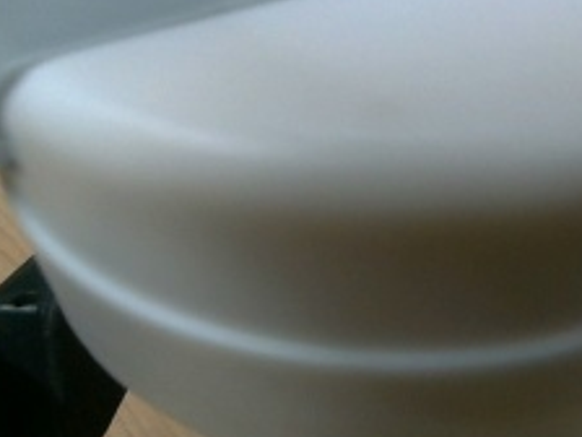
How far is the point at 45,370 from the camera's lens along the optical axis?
7.0 cm

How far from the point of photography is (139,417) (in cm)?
14.6

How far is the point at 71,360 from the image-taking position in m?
0.072

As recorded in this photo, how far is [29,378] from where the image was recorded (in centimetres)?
7.0

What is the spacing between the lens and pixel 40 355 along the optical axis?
0.069 meters
